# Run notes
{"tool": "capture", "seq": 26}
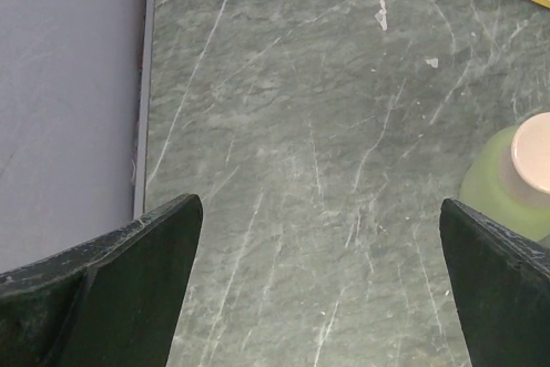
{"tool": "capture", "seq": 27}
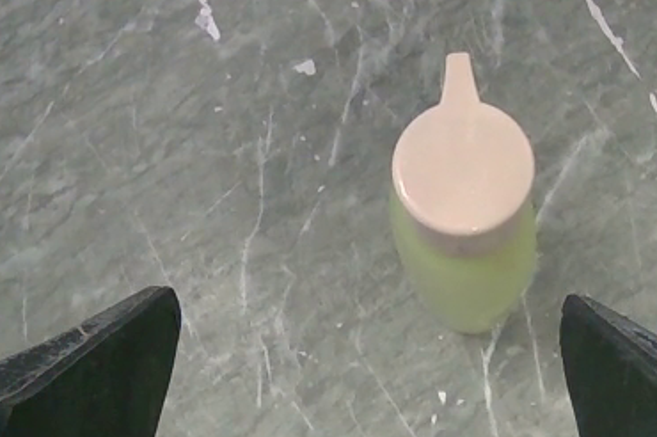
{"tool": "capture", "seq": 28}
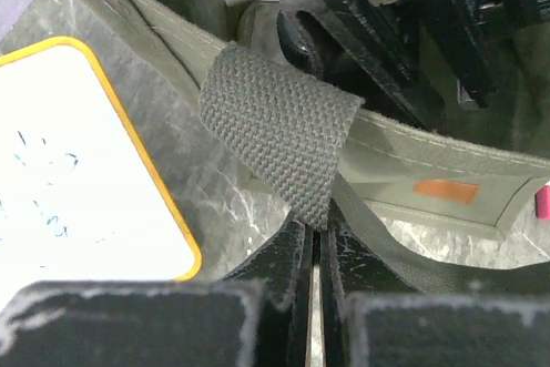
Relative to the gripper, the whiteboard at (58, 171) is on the left.
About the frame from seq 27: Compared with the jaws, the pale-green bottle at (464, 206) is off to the right.
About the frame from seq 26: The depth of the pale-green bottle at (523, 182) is 0.240 m.
